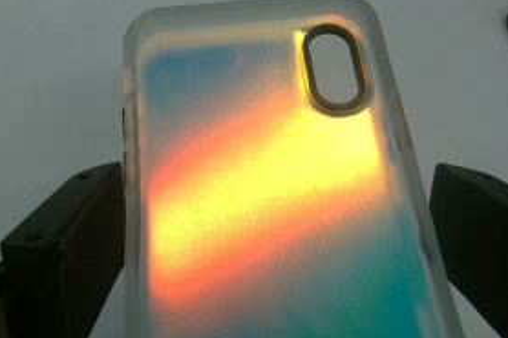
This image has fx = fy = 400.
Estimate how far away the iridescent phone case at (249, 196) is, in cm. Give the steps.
Real size ≈ 6.5 cm
Endpoints: (127, 197), (425, 195)
Apparent size = √((425 − 127)² + (197 − 195)²) = 298 px
Distance = focal length × real size / apparent size = 400 × 6.5 / 298 = 8.7 cm
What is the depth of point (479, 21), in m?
0.22
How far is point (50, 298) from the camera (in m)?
0.07
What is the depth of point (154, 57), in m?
0.10
